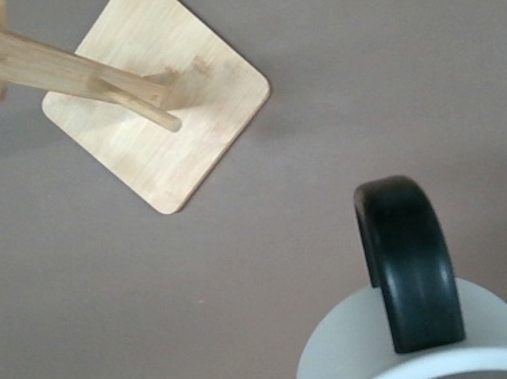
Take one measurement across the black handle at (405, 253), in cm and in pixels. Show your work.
Real size ≈ 4.1 cm
Opposite edges: (386, 179), (430, 347)
Apparent size = sqrt((430 - 386)^2 + (347 - 179)^2) = 174 px
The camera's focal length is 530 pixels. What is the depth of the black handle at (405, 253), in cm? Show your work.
Distance from the camera = focal length * real size / apparent size = 530 * 4.1 / 174 = 12.5 cm
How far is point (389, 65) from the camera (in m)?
0.465
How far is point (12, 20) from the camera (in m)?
0.485
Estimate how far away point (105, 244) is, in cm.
52.2
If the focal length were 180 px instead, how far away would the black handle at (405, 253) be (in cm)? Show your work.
Distance from the camera = focal length * real size / apparent size = 180 * 4.1 / 174 = 4.2 cm
